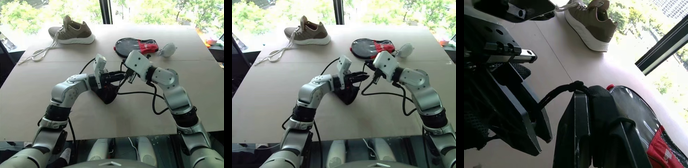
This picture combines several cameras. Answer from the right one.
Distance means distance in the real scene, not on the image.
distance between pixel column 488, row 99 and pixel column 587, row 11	0.44 m
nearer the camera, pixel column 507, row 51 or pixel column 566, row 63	pixel column 507, row 51
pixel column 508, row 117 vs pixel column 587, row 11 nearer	pixel column 508, row 117
